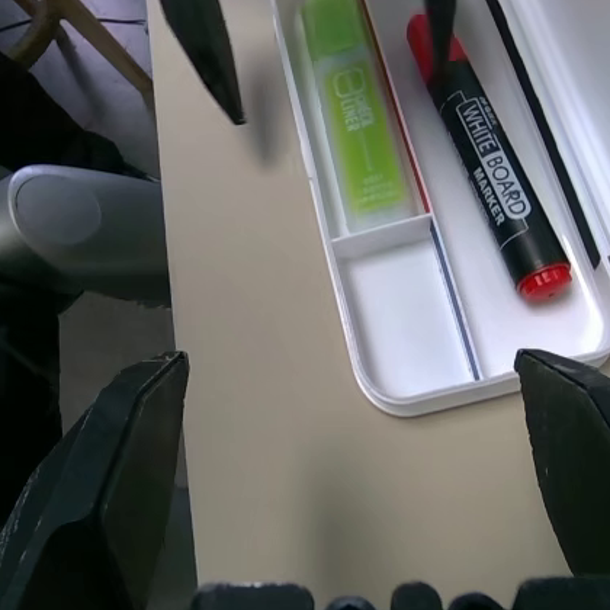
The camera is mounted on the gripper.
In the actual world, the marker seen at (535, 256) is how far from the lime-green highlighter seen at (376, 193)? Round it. ~0.06 metres
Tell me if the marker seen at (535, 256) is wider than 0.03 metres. no
